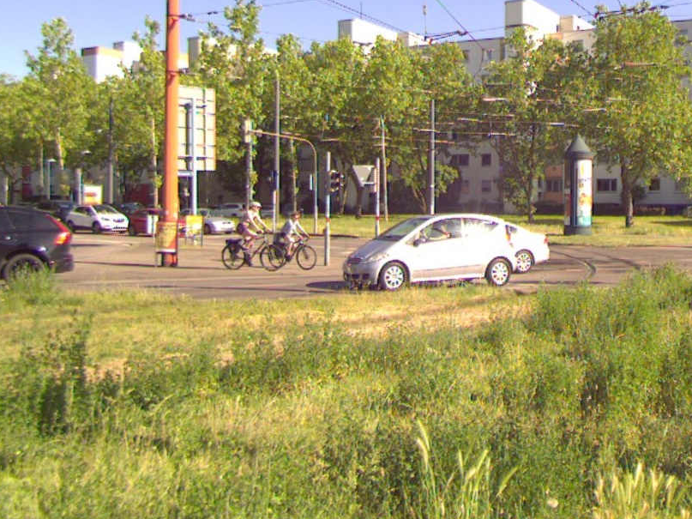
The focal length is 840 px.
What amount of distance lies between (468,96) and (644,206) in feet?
84.2

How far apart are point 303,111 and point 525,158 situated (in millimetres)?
17359

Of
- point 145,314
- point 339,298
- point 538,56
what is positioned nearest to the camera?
point 145,314

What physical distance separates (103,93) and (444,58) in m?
32.0

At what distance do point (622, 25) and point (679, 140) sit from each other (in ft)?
33.2

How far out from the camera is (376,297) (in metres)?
13.3

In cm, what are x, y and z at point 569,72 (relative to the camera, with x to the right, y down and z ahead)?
(1598, -1281, 5819)

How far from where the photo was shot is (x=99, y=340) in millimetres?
9204

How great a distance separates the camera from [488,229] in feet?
60.9

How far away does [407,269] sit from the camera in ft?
58.7

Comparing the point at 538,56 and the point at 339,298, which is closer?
the point at 339,298

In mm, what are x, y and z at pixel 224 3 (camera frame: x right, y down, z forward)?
(-7065, -14560, 50930)

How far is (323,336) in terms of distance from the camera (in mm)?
7373

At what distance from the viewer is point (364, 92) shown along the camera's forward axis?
195ft

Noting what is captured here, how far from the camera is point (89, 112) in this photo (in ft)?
264

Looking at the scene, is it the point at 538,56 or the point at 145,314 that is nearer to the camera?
the point at 145,314

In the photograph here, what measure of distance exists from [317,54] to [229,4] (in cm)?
1914

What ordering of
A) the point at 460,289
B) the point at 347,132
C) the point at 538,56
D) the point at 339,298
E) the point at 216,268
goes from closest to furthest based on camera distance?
the point at 339,298 < the point at 460,289 < the point at 216,268 < the point at 538,56 < the point at 347,132

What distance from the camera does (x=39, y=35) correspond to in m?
63.0

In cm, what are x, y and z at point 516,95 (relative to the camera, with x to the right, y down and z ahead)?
(1199, -1102, 5761)

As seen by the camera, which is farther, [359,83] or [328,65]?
[328,65]

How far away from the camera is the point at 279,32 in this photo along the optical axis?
65.2 m

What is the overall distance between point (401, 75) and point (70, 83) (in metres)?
23.2
